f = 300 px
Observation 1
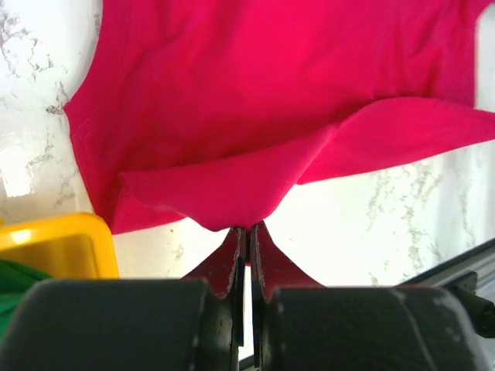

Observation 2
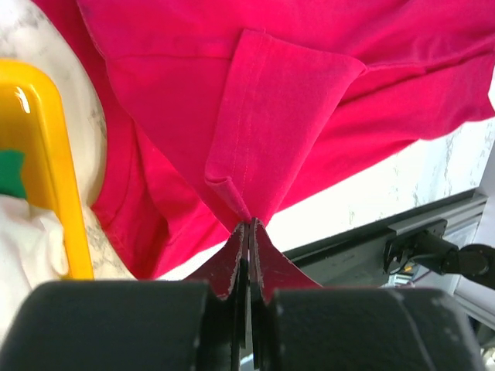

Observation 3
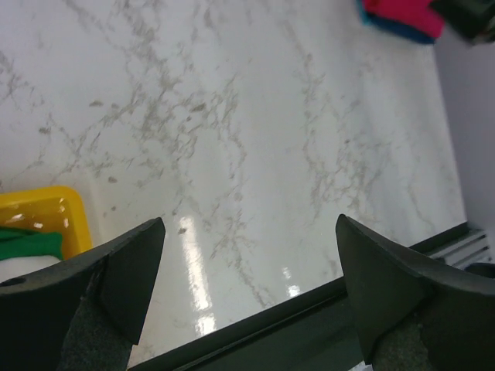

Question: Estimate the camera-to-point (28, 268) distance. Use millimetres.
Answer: 232 mm

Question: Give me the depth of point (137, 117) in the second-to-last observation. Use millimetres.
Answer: 216 mm

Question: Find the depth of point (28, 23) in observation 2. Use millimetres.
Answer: 187 mm

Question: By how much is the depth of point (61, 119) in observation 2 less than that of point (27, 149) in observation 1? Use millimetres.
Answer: 55 mm

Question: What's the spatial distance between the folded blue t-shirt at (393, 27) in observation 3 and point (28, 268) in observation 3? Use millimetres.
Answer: 724 mm

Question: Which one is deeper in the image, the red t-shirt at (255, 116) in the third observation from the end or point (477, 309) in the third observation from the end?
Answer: point (477, 309) in the third observation from the end

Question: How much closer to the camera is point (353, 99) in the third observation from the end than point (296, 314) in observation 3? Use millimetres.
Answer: 112 mm

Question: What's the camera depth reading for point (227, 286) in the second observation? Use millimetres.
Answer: 71 mm

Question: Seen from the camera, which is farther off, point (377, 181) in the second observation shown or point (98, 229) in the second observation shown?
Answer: point (377, 181) in the second observation shown

